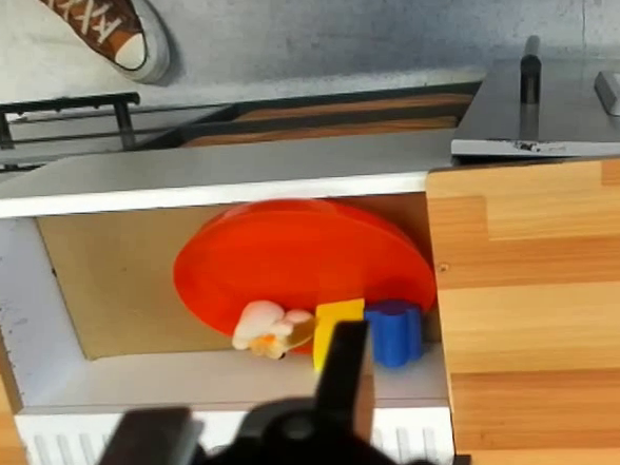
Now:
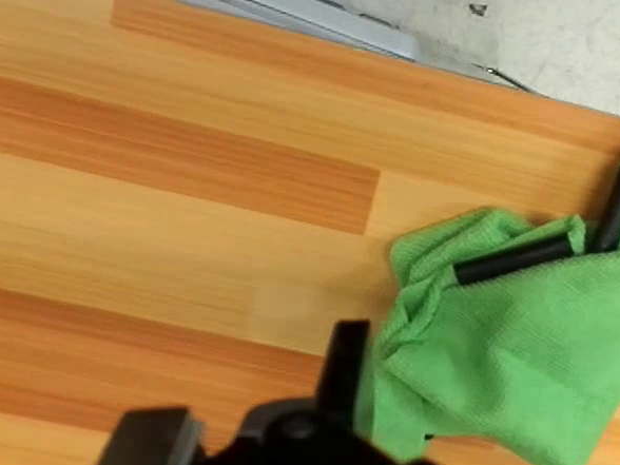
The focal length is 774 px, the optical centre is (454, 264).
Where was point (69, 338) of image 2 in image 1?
[609, 392]
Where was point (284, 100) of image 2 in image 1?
out of view
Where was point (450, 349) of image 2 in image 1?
out of view
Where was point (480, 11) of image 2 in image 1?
out of view
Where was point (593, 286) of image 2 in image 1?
out of view
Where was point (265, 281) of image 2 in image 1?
out of view
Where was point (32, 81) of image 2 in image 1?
[559, 235]
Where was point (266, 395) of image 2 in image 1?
out of view
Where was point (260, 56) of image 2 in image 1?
out of view
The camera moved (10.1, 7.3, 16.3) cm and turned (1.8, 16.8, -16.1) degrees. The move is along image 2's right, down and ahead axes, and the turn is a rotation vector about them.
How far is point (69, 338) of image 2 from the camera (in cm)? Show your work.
Match in image 1: (609, 392)
Lens distortion: small
With the camera's turn undone = (609, 392) rotated by (-1.8, -16.8, 16.1) degrees = (338, 422)
Shift in x = 338 - 69 = 269 px
Pixels from centre = 338 - 454 = -116 px
Depth = (focal length * move right - pixels from centre * move ahead) / shift = (774 * 10.1 - (-116) * 16.3) / 269 = (7817.4 - (-1890.8)) / 269 = 9708.2 / 269 = 36.1 cm
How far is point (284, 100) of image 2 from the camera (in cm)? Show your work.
Match in image 1: out of view, so can't triangulate
Depth: about 33.0 cm
